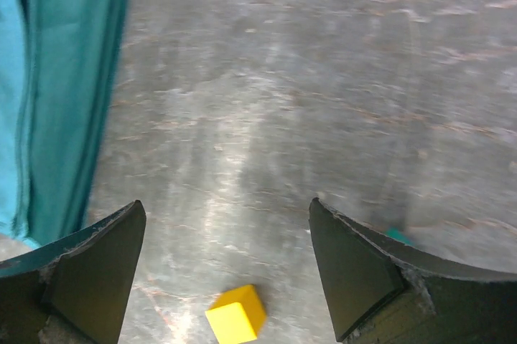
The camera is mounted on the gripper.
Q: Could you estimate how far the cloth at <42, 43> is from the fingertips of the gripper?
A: roughly 8.7 in
